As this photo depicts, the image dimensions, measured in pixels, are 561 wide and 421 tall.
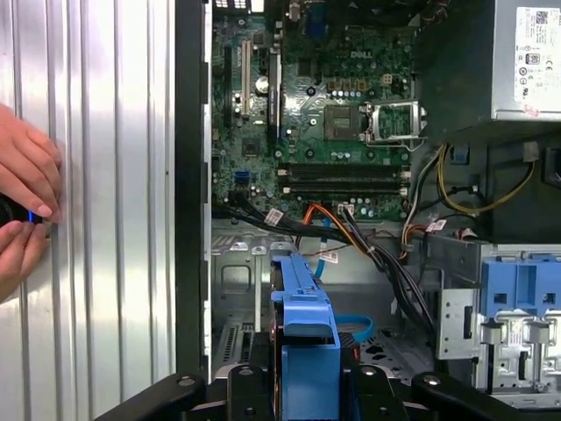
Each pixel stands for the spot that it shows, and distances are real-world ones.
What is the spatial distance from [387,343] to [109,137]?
0.42 metres

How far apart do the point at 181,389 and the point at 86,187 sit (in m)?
0.40

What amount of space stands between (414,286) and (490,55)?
0.727 ft

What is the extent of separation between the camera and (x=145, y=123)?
0.43 metres

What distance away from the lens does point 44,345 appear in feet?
1.42

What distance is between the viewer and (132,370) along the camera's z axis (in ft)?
1.45

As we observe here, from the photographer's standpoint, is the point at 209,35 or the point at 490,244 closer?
the point at 209,35

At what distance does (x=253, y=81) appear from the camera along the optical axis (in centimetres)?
41.0

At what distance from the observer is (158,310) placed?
43.9 cm

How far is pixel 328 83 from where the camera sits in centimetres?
41.8

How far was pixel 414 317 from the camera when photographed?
32.7 centimetres

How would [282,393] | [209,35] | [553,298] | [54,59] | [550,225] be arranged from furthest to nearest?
[54,59] > [550,225] > [553,298] > [209,35] > [282,393]

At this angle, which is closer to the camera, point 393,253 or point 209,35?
point 209,35

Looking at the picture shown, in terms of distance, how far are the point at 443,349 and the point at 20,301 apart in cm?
48.3

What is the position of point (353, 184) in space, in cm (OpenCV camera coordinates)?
(9.1, -3.6, 42.0)

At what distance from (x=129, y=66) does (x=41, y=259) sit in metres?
0.26

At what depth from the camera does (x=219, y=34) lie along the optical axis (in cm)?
41.0

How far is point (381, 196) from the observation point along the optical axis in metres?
0.43

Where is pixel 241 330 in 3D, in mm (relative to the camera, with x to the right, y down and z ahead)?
(-44, 138, 416)

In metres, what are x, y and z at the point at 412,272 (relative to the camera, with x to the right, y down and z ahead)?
(0.151, 0.065, 0.390)

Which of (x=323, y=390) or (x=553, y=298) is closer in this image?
(x=323, y=390)

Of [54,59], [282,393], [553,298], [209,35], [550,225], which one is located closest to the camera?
[282,393]

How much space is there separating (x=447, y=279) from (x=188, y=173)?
0.27 m
